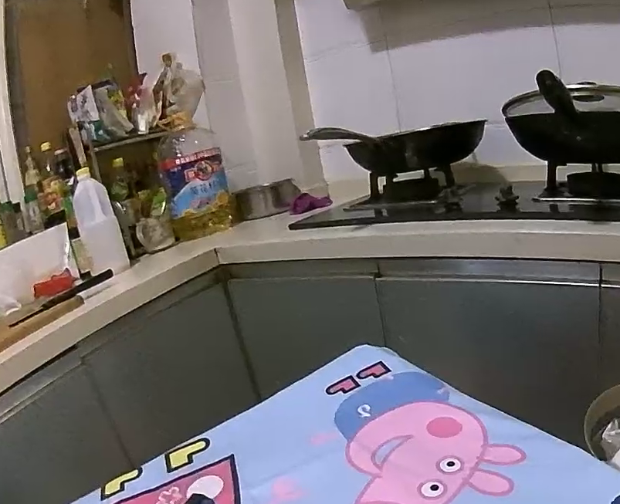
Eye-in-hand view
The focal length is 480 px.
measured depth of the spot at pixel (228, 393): 104.3 centimeters.
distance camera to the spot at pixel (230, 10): 138.7 centimeters.
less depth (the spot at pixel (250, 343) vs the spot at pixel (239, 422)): The spot at pixel (239, 422).
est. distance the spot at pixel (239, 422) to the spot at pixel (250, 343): 55.0 centimeters.
